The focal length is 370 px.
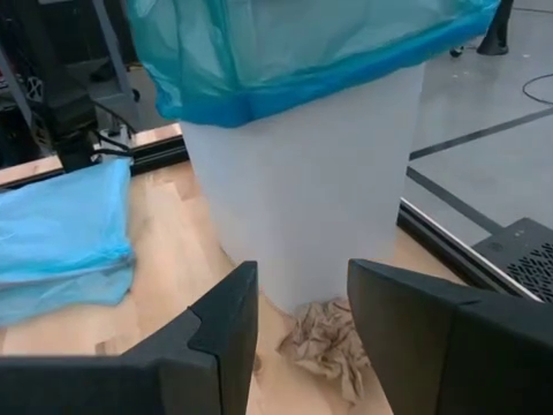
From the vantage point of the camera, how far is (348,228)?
0.301m

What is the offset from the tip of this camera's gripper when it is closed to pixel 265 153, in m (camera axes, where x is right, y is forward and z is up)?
(-0.015, 0.132, 0.054)

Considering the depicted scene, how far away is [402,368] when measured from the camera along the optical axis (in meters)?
0.069

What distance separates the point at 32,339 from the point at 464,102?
9.505 ft

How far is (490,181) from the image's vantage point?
1.836m

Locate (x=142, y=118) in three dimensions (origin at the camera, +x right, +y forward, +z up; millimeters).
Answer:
(-1053, 2882, 698)

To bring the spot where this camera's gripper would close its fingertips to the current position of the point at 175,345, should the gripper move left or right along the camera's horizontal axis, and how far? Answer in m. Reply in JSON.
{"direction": "left", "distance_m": 0.025}

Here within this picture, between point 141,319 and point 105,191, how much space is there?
7.92 inches

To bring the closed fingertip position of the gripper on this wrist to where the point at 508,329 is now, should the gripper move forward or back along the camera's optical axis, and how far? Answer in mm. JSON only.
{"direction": "back", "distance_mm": 58}

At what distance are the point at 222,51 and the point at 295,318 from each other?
0.813 feet

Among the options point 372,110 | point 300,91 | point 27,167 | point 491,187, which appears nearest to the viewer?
point 300,91

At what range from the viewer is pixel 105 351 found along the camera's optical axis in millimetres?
354

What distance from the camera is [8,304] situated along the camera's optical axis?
40.0cm

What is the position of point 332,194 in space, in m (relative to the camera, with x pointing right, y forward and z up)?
(0.040, 0.272, 0.010)

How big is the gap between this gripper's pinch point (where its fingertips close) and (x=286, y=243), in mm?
179

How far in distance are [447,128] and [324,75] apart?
240.3cm

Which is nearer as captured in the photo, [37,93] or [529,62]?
[37,93]

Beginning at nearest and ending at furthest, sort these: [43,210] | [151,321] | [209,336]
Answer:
[209,336]
[151,321]
[43,210]

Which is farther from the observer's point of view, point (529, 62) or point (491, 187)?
point (529, 62)

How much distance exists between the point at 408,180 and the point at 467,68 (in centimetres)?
187.5

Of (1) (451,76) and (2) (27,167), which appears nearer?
(2) (27,167)

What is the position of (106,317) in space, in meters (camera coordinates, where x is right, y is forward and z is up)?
(-0.180, 0.387, -0.116)

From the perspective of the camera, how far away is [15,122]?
241.8 cm

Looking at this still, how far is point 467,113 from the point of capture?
248.7 cm

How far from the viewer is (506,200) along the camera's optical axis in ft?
5.603

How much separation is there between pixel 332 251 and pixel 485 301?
249mm

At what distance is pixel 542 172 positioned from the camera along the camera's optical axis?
72.92 inches
